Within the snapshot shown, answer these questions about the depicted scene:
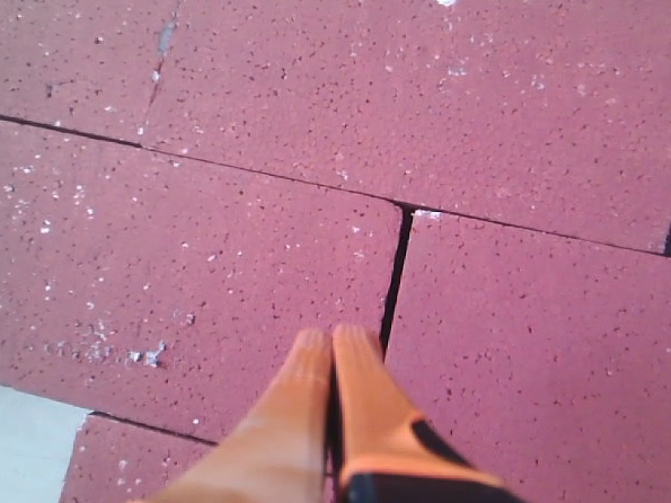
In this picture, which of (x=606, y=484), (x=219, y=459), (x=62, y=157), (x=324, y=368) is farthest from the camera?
(x=62, y=157)

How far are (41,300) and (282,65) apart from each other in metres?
0.15

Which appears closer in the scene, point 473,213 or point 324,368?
point 324,368

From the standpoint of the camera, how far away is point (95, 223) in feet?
0.84

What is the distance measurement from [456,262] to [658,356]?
8.9 centimetres

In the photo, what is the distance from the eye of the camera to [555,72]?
248 millimetres

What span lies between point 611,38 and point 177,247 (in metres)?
0.22

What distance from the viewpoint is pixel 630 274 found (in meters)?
0.24

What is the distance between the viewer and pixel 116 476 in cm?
24.4

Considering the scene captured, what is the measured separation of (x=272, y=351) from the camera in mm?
243

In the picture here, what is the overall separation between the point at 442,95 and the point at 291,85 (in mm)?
70

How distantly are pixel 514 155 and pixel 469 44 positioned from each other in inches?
2.19

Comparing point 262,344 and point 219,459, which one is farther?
point 262,344

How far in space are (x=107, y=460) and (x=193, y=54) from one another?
0.610ft

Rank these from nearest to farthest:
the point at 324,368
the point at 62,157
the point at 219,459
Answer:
1. the point at 219,459
2. the point at 324,368
3. the point at 62,157

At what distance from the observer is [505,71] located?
9.83 inches

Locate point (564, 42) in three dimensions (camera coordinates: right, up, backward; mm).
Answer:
(103, 95, -248)

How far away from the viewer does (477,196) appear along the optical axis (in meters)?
0.25

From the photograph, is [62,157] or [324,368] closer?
[324,368]

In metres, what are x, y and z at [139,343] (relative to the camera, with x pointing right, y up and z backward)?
(-0.086, -0.040, -0.248)

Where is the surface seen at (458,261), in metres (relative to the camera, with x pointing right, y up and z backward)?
(0.054, -0.004, -0.244)

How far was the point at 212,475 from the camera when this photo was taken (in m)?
0.07

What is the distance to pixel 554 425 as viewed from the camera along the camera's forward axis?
0.773 ft
